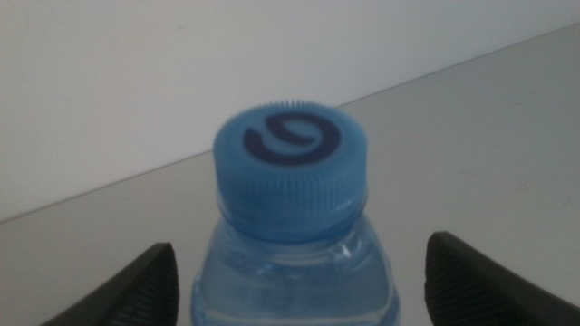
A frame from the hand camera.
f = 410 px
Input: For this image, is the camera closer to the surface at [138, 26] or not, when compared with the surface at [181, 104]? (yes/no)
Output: Yes.
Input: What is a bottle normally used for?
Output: Holding liquids to drink
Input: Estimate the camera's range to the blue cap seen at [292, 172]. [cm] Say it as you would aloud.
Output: Thirty-four centimetres.
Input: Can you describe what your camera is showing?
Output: A bottle with a blue cap marked with a dark swirl stands on a plain grey surface between two dark gripper fingertips, with a pale wall behind.
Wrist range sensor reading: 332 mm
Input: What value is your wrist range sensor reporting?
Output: 332 mm
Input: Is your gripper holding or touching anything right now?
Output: No, my gripper's fingers are open and don't appear to be touching anything.
